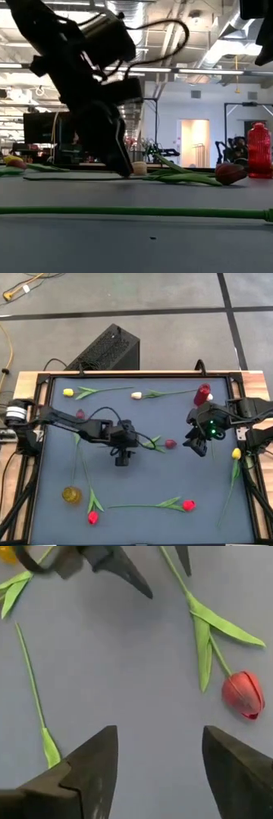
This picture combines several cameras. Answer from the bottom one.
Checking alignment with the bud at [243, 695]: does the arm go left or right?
Right, that's it.
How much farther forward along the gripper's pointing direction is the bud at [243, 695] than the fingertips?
About 144 millimetres.
